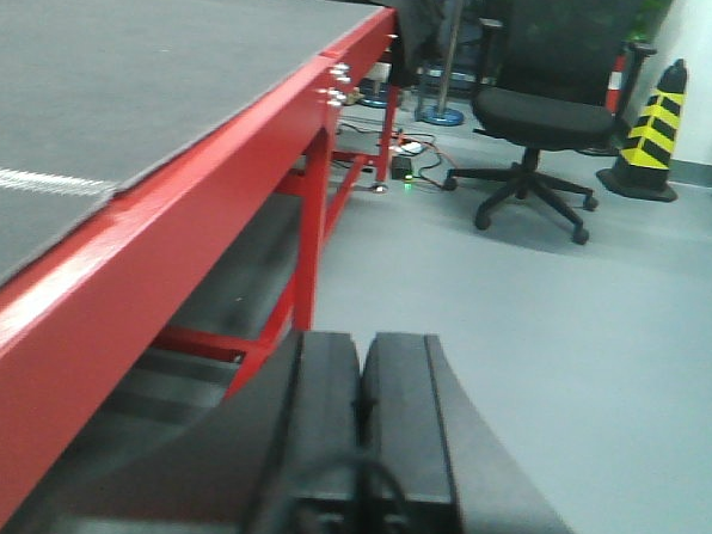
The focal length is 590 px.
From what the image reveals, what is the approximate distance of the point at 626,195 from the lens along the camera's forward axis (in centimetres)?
283.0

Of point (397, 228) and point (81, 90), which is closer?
point (81, 90)

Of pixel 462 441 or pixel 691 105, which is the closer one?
pixel 462 441

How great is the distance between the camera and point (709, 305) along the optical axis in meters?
2.001

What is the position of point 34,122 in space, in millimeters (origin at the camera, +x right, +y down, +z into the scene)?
(-296, -133, 541)

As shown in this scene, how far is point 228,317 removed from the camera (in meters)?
1.638

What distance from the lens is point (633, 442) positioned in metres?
1.409

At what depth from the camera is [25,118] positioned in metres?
0.549

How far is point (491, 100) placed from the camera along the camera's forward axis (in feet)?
7.135

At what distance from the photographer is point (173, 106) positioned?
614 millimetres

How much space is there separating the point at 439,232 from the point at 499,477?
7.359ft

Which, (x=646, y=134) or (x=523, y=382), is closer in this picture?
(x=523, y=382)

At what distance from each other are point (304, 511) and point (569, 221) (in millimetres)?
2596

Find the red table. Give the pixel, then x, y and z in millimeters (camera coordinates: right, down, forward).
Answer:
(161, 215), at (-132, -35, 401)

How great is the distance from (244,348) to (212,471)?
1.257m

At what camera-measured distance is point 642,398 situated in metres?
1.553

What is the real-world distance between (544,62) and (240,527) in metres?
2.481

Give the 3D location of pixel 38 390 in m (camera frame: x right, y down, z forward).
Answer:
(-0.158, 0.061, 0.298)
